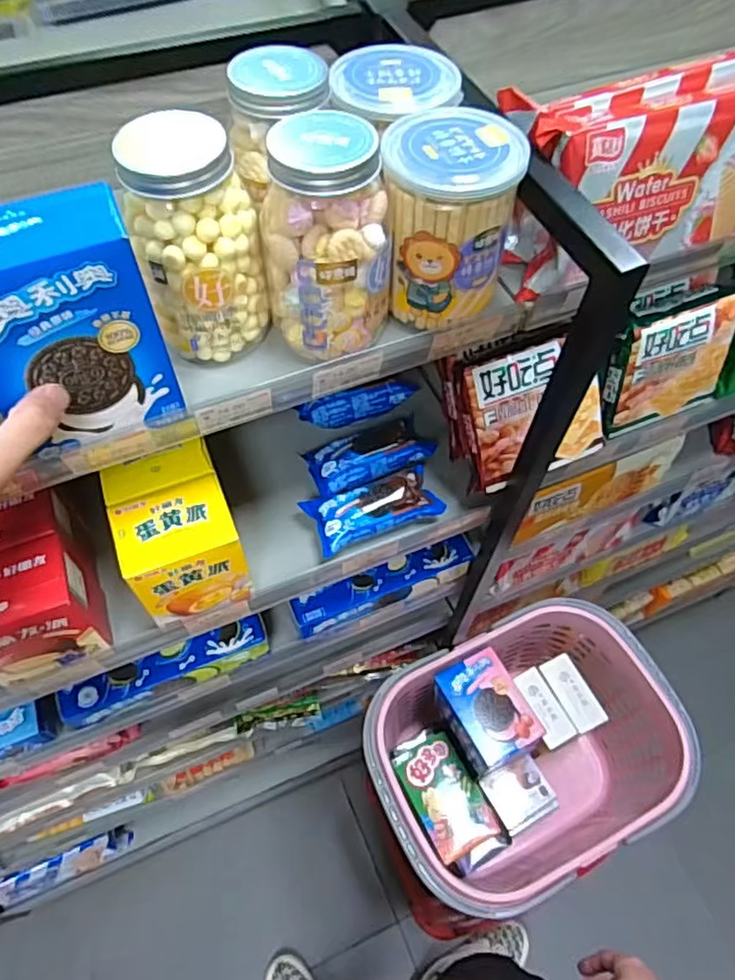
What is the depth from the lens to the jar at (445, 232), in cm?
42.0
